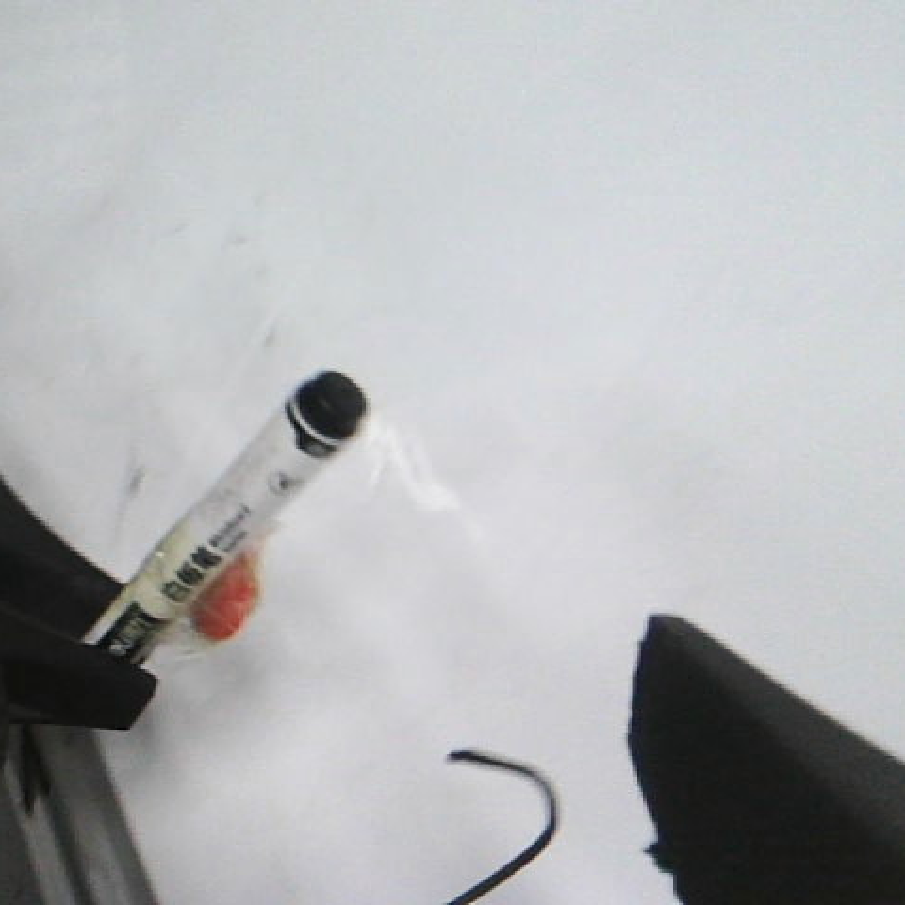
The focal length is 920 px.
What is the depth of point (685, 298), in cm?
26.0
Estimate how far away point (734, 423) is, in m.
0.242
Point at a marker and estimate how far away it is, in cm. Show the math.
Pixel: (319, 415)
Edges: (204, 498), (247, 538)
Size in the image = √((247 - 204)² + (538 - 498)²) = 59 px
Physical size ≈ 1.2 cm
Distance = focal length × physical size / size in the image = 920 × 1.2 / 59 = 18.7 cm
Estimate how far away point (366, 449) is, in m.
0.301
